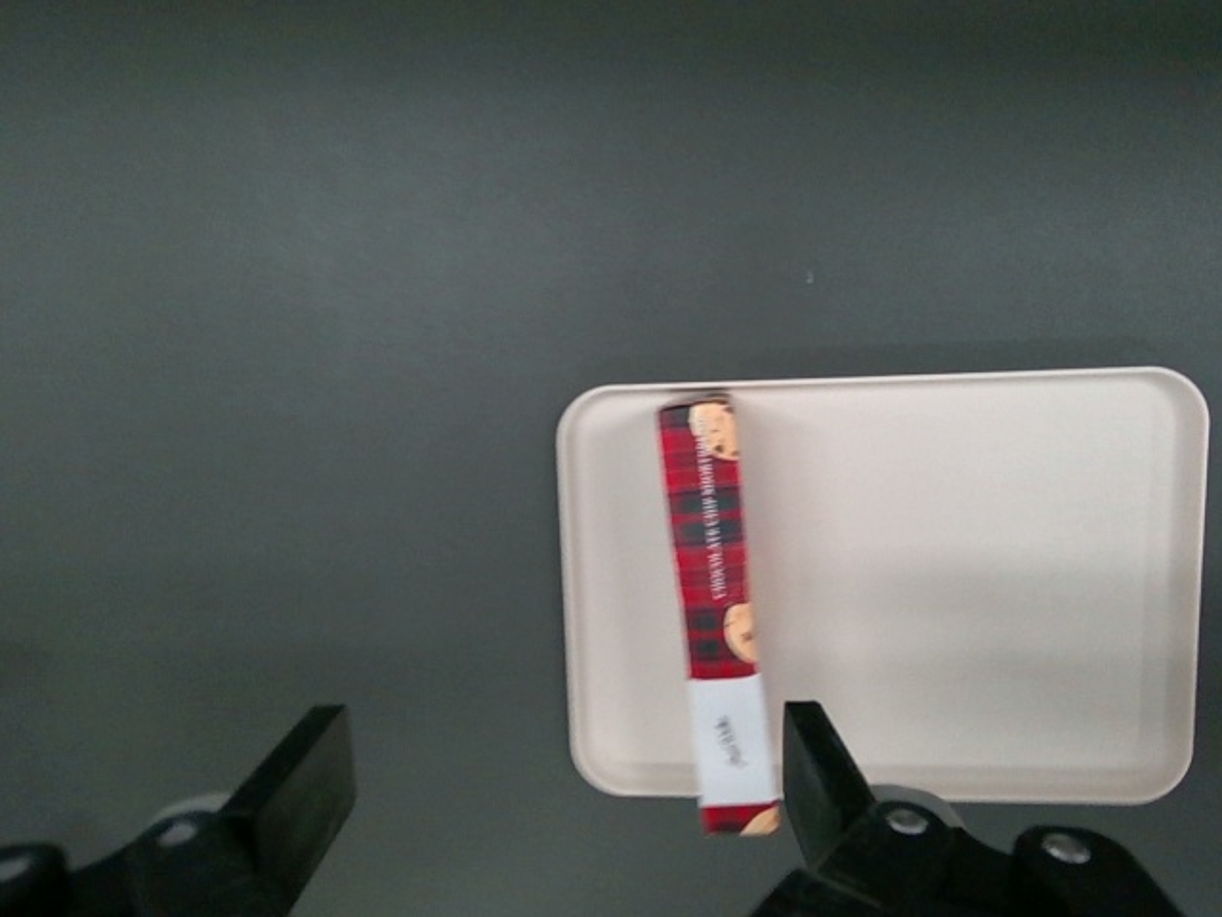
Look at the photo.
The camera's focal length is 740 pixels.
1. narrower than 2 inches, the red cookie box?
Yes
2. What's the z-distance of the tray from the camera? Use inches. Reply in plain English.
Estimated at 17.0 inches.
3. I'd like to know the distance between the red cookie box at (x=716, y=608) and the tray at (x=976, y=574). Use inches. Reply in plain English.
I get 6.7 inches.
4. Give me the longest visible dimension of the red cookie box. Use inches. Reply in plain English.
I'd guess 9.1 inches.
5. I want to know how far the red cookie box is from the camera. Use inches. Reply in plain English.
Approximately 14.8 inches.
